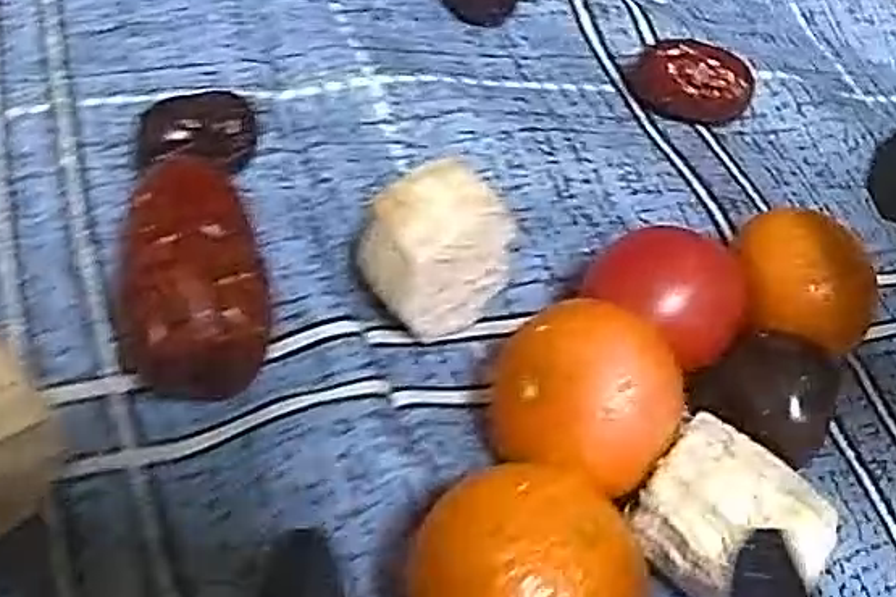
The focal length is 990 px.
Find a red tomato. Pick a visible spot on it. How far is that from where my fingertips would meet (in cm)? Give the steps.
Where the fingertips would meet: at (534, 553), depth ≈ 13.1 cm
Red tomato: at (670, 275), depth ≈ 18.1 cm
Ahead = object depth - fingertip depth = 18.1 - 13.1 = 5.0 cm
Right of the fingertips ≈ 2.5 cm
Down from the fingertips ≈ -3.8 cm
Distance = √(ahead² + right² + down²) = √(5.0² + 2.5² + (-3.8)²) = 6.8 cm
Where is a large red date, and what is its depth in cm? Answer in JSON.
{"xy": [196, 296], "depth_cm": 15.1}
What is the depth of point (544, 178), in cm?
22.6
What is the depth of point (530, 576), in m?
0.130
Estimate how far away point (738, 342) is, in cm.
19.0
